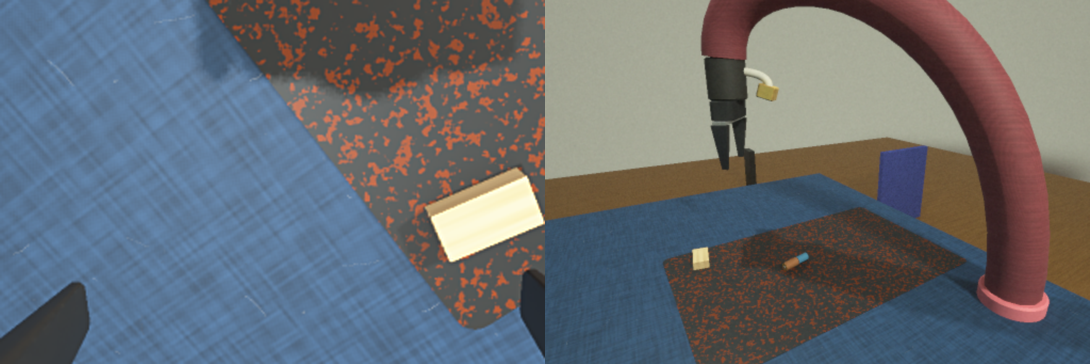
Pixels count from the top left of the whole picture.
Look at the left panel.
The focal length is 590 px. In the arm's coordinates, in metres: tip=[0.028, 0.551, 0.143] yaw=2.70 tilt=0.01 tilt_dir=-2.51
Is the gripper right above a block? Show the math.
Block: pixel (485, 213)
Spot straight below the gripper: (298, 126)
Error right in the picture ≈ 0.089 m
Error up in the picture ≈ -0.042 m
Picture right, in the arm's axes = (cos(yaw), sin(yaw)) = (cos(2.70), sin(2.70)) = (-0.904, 0.427)
Picture up, in the arm's axes = (-sin(yaw), cos(yaw)) = (-0.427, -0.904)
Move = error right × picture right + error up × picture up = 0.089 × (-0.904, 0.427) + (-0.042) × (-0.427, -0.904) = (-0.063, 0.076) m
Goal = tip + move = (0.028, 0.551) + (-0.063, 0.076) = (-0.035, 0.627) m
Distance to move = √((-0.063)² + 0.076²) = 0.099 m
Lined up (within 0.02 m)? 0.099 ≥ 0.02, so no
